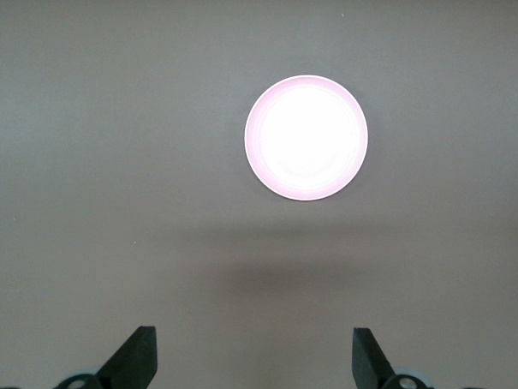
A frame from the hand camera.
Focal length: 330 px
Lining up with the pink plate at (306, 126) — what's the left/right and up/down move for the gripper?

Translate 59 mm right and 164 mm up.

How far does the hand have to reach forward to get level with the pink plate at (306, 126)?

The pink plate at (306, 126) is 396 mm ahead.

